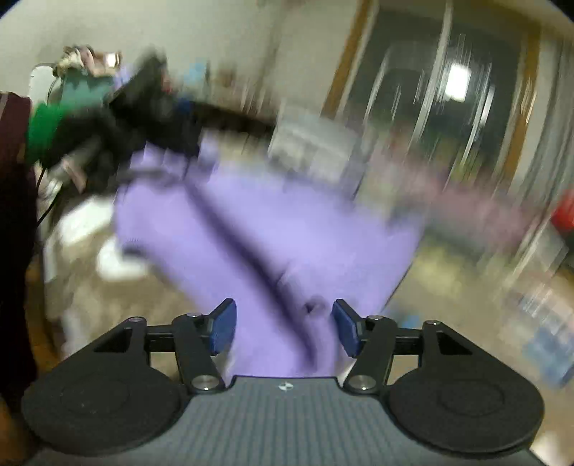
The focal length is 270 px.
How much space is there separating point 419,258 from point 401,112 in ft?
5.540

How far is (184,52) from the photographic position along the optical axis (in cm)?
147.3

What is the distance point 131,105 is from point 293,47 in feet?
7.700

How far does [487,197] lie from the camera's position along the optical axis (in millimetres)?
1146

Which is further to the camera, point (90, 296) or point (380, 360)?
point (90, 296)

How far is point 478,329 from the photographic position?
0.671 ft

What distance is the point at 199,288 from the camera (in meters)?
0.176

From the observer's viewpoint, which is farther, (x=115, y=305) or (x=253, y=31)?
(x=253, y=31)

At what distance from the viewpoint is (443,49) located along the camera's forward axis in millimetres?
1276

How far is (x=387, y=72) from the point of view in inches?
61.60

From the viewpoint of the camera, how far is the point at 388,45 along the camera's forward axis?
1.502m

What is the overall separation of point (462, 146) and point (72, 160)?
1921mm

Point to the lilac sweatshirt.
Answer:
(287, 229)

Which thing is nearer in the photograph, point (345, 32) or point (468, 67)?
point (468, 67)

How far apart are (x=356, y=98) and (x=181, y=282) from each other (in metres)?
2.026

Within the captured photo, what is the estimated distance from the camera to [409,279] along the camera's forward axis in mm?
264

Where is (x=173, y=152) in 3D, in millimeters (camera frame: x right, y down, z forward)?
(-134, -109, 293)

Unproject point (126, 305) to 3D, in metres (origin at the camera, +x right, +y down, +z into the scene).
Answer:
(-0.104, 0.042, 0.151)
